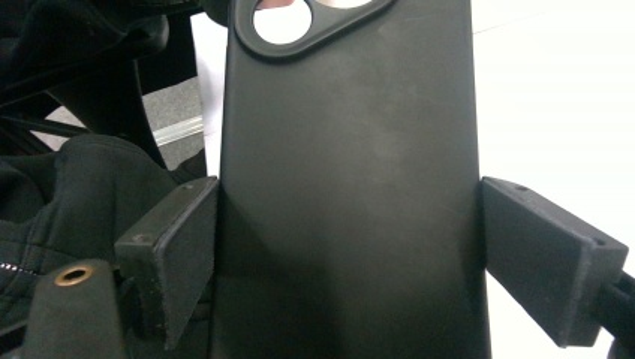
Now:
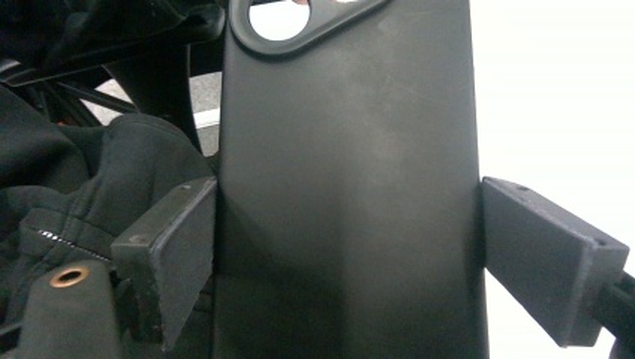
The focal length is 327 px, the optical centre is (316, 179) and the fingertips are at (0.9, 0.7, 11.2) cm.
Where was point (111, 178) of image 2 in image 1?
[69, 202]
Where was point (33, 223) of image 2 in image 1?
out of view
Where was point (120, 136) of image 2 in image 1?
[74, 160]
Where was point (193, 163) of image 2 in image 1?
[157, 179]
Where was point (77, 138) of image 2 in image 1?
[26, 167]
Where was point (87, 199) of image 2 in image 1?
[45, 225]
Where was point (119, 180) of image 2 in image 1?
[77, 202]
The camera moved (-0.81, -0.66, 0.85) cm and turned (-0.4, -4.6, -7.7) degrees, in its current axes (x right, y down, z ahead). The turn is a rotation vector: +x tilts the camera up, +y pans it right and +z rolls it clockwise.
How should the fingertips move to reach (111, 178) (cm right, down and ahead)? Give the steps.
Match in image 1: (69, 202)
Lens distortion: small
Without the rotation = (69, 202) rotated by (0.4, 4.6, 7.7) degrees = (107, 169)
Disparity in y = 169 - 178 = -9 px, too small to triangulate
Depth by eye ≈ 20.8 cm
Right of the camera ≈ -13.2 cm
Down from the camera ≈ 0.0 cm
Offset = (right, down, depth) - fingertips = (-13.2, 0.0, 20.8) - (0.9, 0.7, 11.2) = (-14.1, -0.7, 9.6) cm
Would closing now pinch that exact spot? no
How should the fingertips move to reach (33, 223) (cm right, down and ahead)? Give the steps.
Match in image 1: out of view, so can't triangulate
Depth by eye ≈ 17.0 cm
Right of the camera ≈ -14.9 cm
Down from the camera ≈ 2.4 cm
Offset = (right, down, depth) - fingertips = (-14.9, 2.4, 17.0) - (0.9, 0.7, 11.2) = (-15.8, 1.7, 5.8) cm
Would closing now pinch that exact spot? no
